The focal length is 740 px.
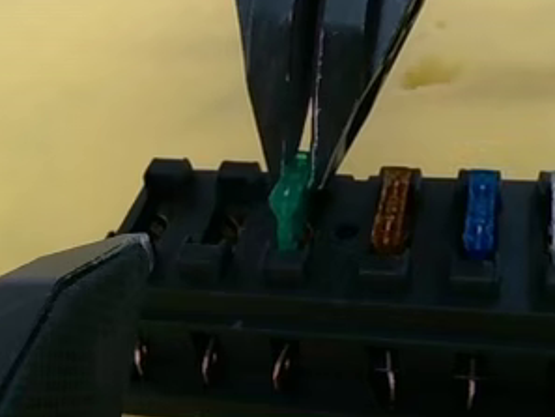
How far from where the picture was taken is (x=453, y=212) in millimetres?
134

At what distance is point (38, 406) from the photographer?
0.069 m

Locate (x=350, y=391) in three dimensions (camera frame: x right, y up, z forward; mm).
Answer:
(13, -33, 131)

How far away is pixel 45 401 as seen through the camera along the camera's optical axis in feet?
0.229

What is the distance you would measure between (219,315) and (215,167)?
80mm

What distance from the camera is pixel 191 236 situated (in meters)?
0.138

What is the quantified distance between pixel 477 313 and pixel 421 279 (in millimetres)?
11

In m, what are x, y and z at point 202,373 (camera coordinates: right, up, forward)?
(-0.014, -0.030, 0.136)

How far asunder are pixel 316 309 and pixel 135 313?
0.113 ft

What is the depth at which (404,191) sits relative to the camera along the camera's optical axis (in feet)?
0.437

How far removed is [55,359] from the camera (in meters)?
0.072

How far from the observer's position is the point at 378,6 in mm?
117

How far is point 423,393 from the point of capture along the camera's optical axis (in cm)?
12.8

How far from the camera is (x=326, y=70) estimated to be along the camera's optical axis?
119 millimetres

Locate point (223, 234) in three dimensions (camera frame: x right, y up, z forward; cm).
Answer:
(-1.1, -0.5, 14.3)

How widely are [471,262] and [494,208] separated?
1.4 centimetres

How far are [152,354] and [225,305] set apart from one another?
2.1 cm

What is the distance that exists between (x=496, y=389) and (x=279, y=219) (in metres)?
0.048
